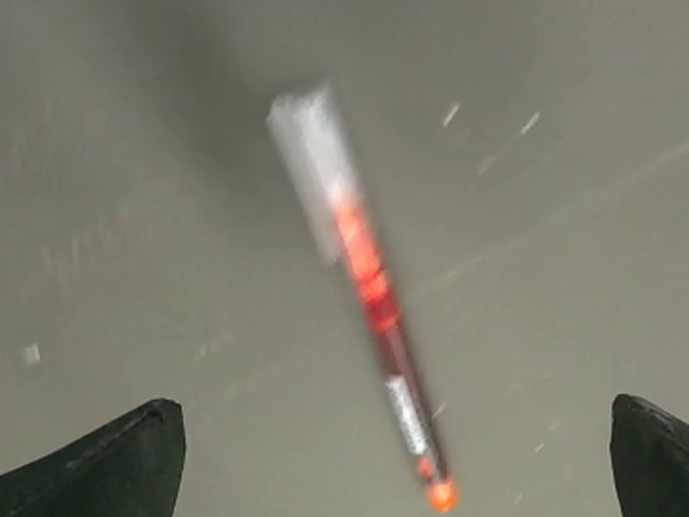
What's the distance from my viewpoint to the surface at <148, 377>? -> That's 21.1 cm.
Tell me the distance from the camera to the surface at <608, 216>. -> It's 20.0 cm away.
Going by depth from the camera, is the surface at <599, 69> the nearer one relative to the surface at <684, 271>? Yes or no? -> Yes
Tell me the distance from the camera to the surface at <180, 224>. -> Maybe 19.1 cm.
